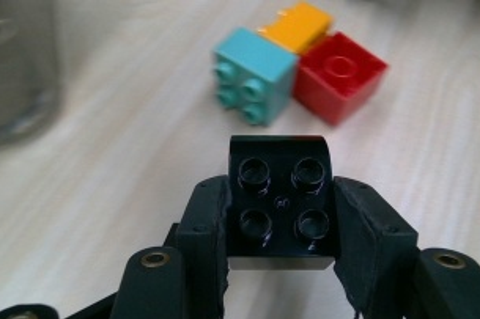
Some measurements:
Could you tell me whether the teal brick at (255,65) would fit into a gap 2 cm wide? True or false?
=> false
